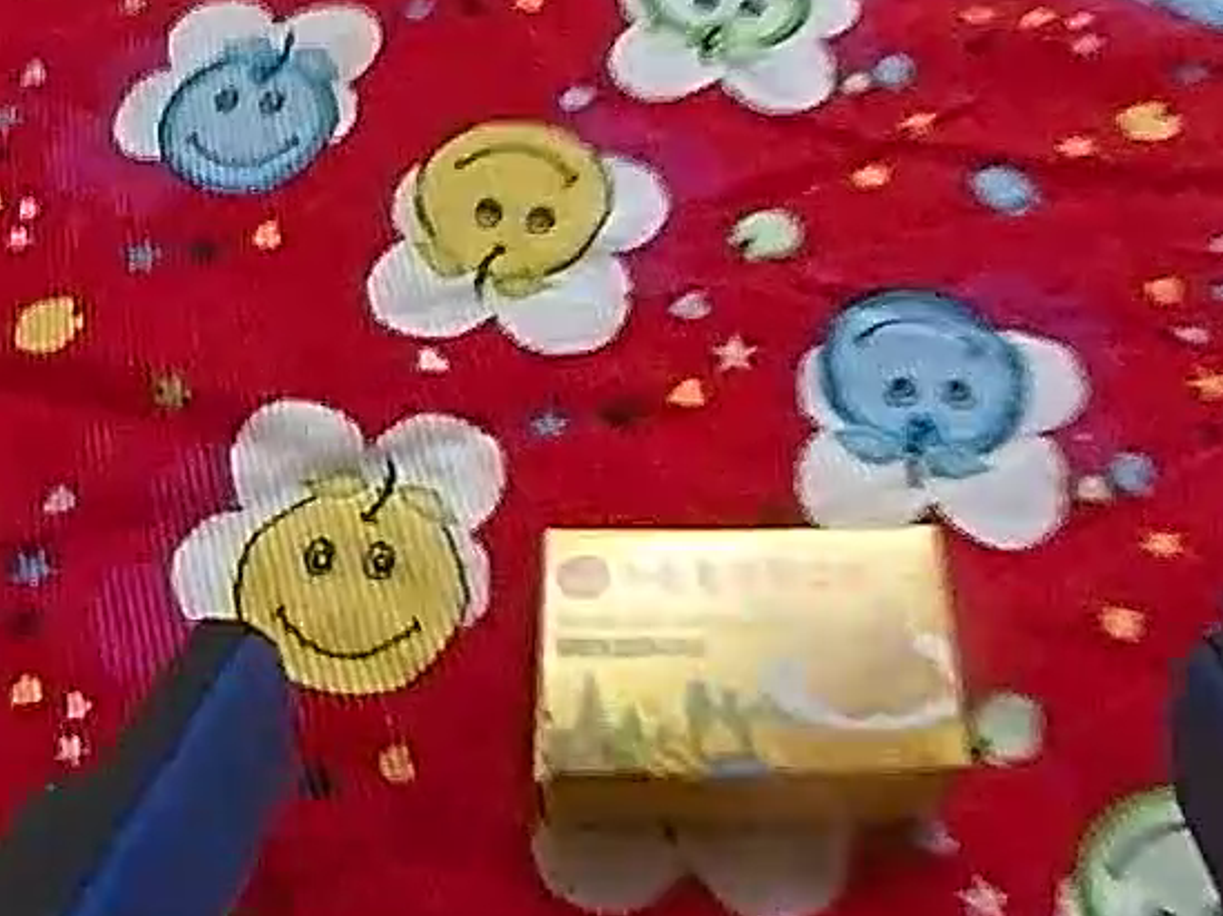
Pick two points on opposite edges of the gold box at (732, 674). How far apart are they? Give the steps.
True span ~ 4.0 cm
Edge pixels: (537, 674), (961, 674)
Span in pixels = 961 - 537 = 424 px
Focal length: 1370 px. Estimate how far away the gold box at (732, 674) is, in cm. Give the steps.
Distance from the camera = focal length * true span / span in pixels = 1370 * 4.0 / 424 = 12.9 cm
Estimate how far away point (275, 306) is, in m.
0.165
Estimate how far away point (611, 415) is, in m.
0.163
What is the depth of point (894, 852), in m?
0.134
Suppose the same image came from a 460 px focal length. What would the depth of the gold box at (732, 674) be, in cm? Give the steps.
Distance from the camera = focal length * true span / span in pixels = 460 * 4.0 / 424 = 4.3 cm
